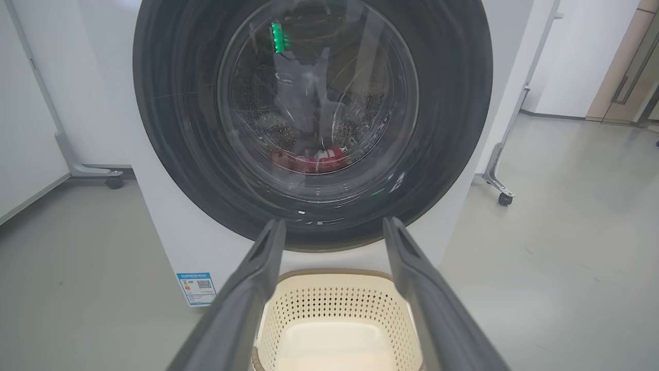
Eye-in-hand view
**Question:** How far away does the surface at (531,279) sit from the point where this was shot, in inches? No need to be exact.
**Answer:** The surface at (531,279) sits about 28 inches away.

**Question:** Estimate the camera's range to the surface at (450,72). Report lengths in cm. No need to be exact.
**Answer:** 32 centimetres from the camera.

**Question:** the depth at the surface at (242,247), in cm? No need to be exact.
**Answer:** That's 46 centimetres.

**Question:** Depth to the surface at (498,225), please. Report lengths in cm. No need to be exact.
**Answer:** Around 93 centimetres.

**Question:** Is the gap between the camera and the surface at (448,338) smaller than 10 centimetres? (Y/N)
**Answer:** Y

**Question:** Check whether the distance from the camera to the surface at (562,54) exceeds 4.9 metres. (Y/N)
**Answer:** N

